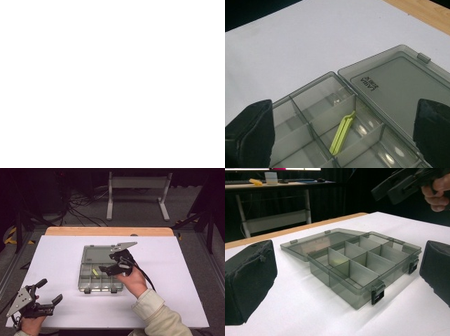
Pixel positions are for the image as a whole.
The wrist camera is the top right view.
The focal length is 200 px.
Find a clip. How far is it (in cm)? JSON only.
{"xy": [342, 133], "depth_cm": 24.1}
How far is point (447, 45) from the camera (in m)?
0.329
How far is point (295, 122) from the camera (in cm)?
26.7
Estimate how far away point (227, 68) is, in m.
0.352
